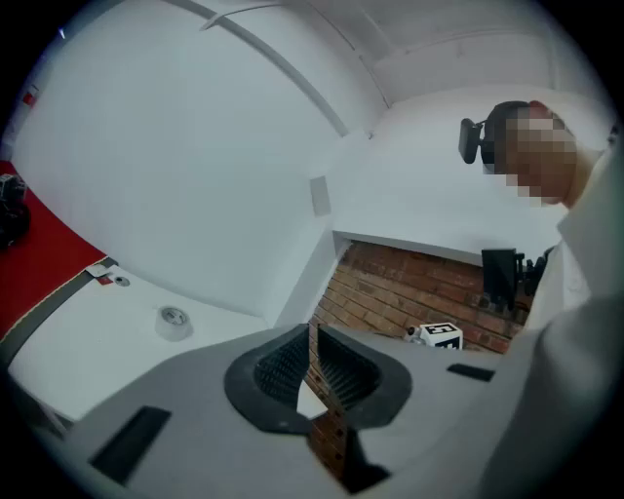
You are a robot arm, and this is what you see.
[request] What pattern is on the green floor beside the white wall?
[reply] The floor there isn't green; it is reddish-brown and looks like brick or wood.
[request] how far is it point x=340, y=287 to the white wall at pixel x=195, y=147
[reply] 108.8cm.
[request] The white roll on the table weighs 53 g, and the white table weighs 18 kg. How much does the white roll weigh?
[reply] 53 g
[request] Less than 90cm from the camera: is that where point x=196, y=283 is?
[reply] Yep.
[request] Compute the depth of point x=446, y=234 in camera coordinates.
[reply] 45.5cm.
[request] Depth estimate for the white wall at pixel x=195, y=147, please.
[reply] 51.4cm.
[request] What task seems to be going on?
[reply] Unclear; perhaps someone operating or demonstrating with a gripper
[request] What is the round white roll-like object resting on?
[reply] A white table
